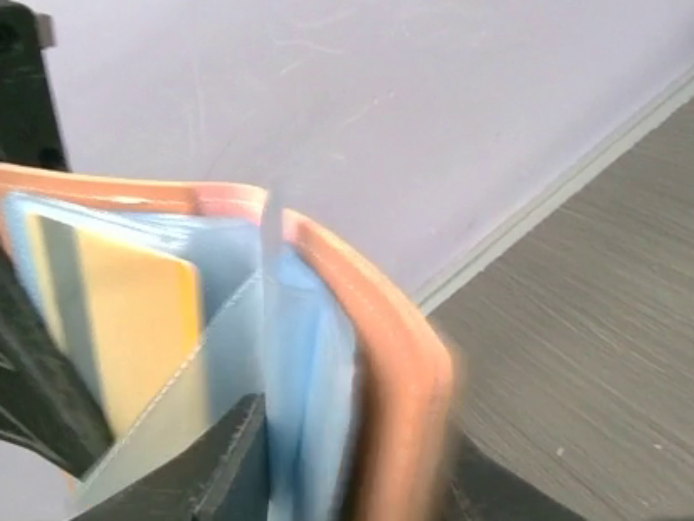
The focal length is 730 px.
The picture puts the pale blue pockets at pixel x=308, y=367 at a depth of 120 millimetres.
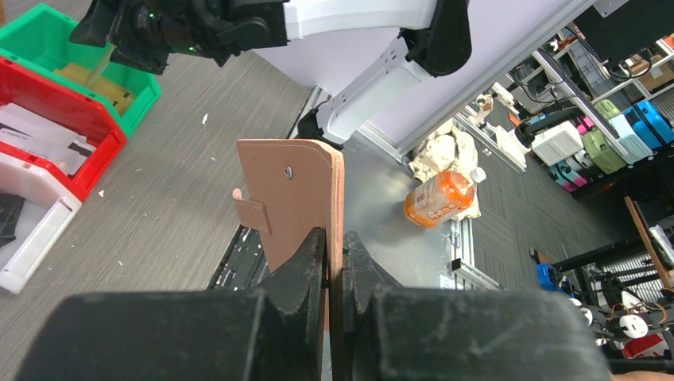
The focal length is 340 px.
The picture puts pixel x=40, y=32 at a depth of 491 millimetres.
